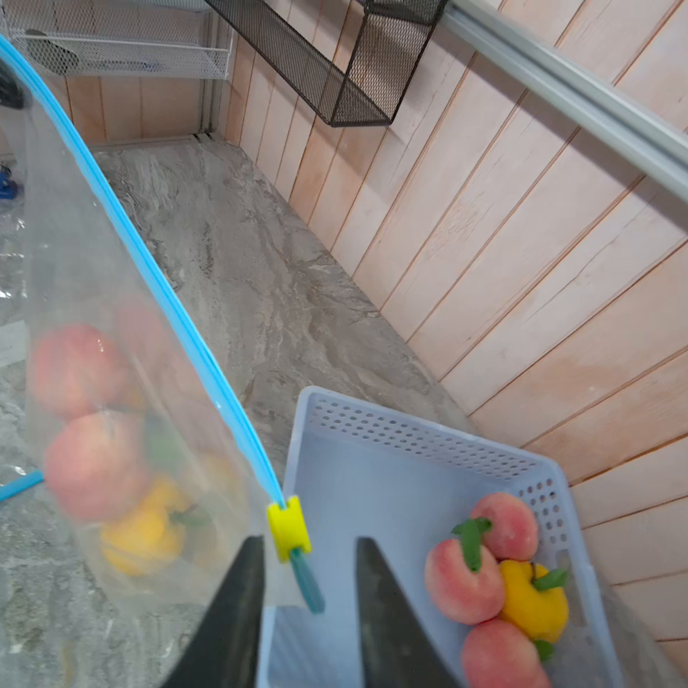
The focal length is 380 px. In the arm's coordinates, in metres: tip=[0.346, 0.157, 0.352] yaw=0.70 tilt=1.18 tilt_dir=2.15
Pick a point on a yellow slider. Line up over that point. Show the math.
Yellow slider: pixel (288, 530)
Going straight down, the gripper lands at: (306, 567)
Gap right in the picture ≈ -0.007 m
Gap up in the picture ≈ 0.007 m
Picture right, in the arm's axes = (cos(yaw), sin(yaw)) = (cos(0.70), sin(0.70)) = (0.765, 0.644)
Picture up, in the arm's axes = (-sin(yaw), cos(yaw)) = (-0.644, 0.765)
Move = gap right × picture right + gap up × picture up = -0.007 × (0.765, 0.644) + 0.007 × (-0.644, 0.765) = (-0.010, 0.001) m
Goal = tip + move = (0.346, 0.157) + (-0.010, 0.001) = (0.336, 0.158) m
Distance to move = √((-0.010)² + 0.001²) = 0.010 m
Lined up already (within 0.02 m)? 0.010 < 0.02, so yes
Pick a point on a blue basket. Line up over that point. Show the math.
Blue basket: pixel (413, 429)
Going straight down, the gripper lands at: (306, 567)
Gap right in the picture ≈ 0.197 m
Gap up in the picture ≈ 0.197 m
Picture right, in the arm's axes = (cos(yaw), sin(yaw)) = (cos(0.70), sin(0.70)) = (0.765, 0.644)
Picture up, in the arm's axes = (-sin(yaw), cos(yaw)) = (-0.644, 0.765)
Move = gap right × picture right + gap up × picture up = 0.197 × (0.765, 0.644) + 0.197 × (-0.644, 0.765) = (0.024, 0.278) m
Goal = tip + move = (0.346, 0.157) + (0.024, 0.278) = (0.370, 0.435) m
Distance to move = √(0.024² + 0.278²) = 0.279 m
Lined up already (within 0.02 m)? 0.279 ≥ 0.02, so no
